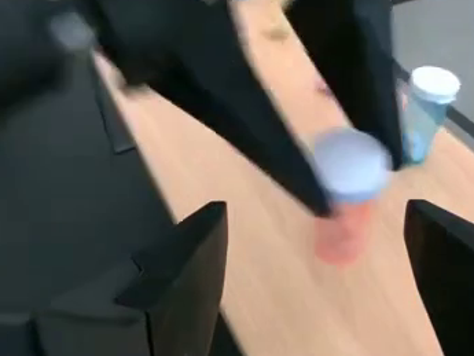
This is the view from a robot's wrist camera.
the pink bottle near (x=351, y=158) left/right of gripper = right
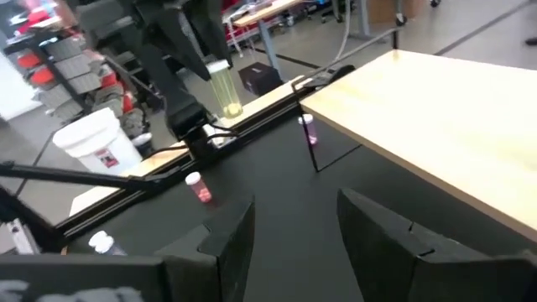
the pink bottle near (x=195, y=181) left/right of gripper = left
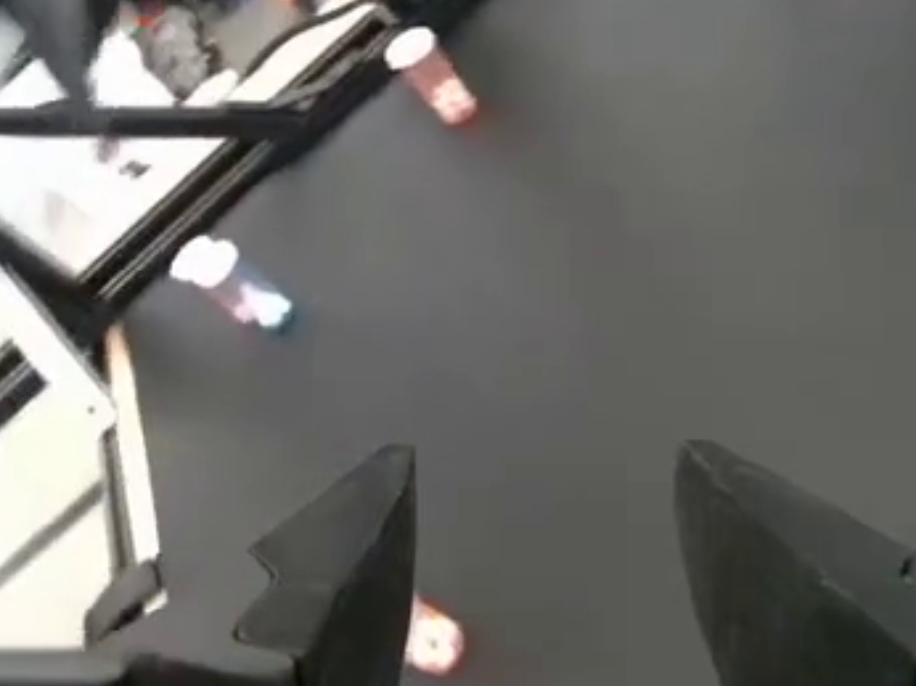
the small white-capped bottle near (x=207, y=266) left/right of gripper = left
